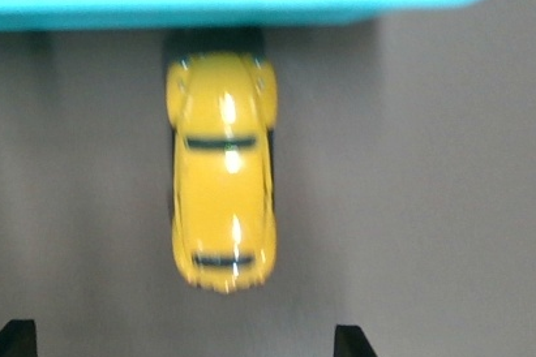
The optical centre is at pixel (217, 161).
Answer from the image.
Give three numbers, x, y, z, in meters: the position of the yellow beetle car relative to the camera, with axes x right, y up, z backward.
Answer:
(0.002, -0.005, -0.212)
